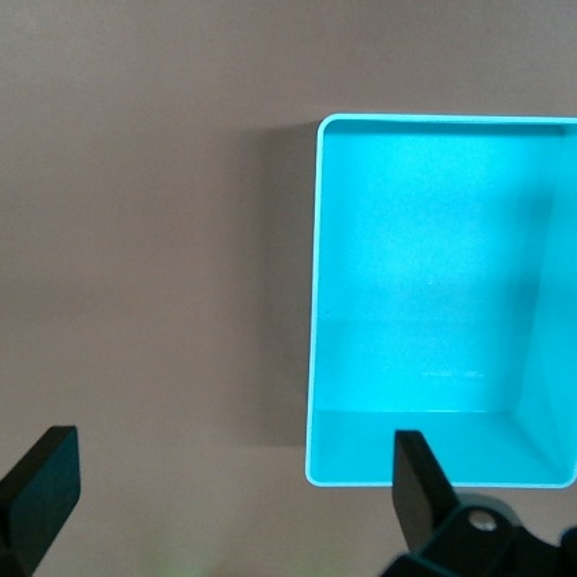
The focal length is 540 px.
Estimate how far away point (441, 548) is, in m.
0.097
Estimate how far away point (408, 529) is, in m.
0.130
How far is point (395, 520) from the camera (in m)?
0.598
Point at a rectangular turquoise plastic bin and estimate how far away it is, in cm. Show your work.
Position in the image: (472, 236)
Opposite edges: (470, 484), (484, 117)
Span in pixels = sqrt((484 - 470)^2 + (484 - 117)^2) = 367 px
Physical span ≈ 32.5 cm
Depth = focal length * physical span / span in pixels = 540 * 32.5 / 367 = 47.8 cm
